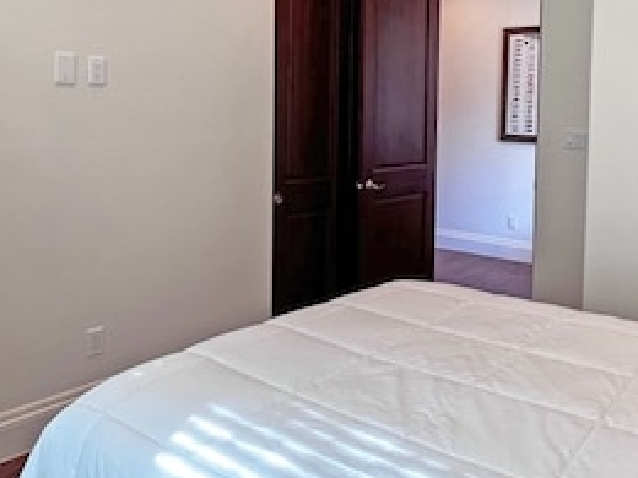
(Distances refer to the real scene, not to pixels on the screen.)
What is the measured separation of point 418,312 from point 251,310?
4.93 feet

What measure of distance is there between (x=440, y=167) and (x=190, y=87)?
377 centimetres

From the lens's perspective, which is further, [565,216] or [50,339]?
[565,216]

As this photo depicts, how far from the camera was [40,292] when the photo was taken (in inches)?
104

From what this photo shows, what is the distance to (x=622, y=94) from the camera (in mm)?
2685

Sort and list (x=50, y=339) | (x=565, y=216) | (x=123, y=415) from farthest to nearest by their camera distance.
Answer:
(x=565, y=216), (x=50, y=339), (x=123, y=415)

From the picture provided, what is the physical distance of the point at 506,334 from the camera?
1.89m

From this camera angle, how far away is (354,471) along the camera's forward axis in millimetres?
1224

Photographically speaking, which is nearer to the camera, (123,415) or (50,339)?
(123,415)

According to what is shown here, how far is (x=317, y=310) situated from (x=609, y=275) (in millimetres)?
1490

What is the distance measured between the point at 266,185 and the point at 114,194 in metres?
0.84

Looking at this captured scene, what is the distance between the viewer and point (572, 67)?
136 inches

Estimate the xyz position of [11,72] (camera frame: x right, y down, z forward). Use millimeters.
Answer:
(-1075, -615, 2386)

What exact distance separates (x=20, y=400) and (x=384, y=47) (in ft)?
8.03

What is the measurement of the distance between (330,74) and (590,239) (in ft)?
5.84

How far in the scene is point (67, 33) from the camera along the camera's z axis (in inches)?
98.4

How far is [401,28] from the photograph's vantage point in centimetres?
375

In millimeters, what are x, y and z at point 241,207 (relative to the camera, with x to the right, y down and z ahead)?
(-361, -187, 3307)

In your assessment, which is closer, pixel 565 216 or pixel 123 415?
pixel 123 415

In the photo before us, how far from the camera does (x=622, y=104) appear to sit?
2.69m

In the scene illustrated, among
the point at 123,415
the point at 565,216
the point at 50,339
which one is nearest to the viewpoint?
the point at 123,415

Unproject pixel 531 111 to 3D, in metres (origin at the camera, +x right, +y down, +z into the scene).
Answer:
(1.96, -1.18, 5.63)

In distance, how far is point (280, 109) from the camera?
355cm
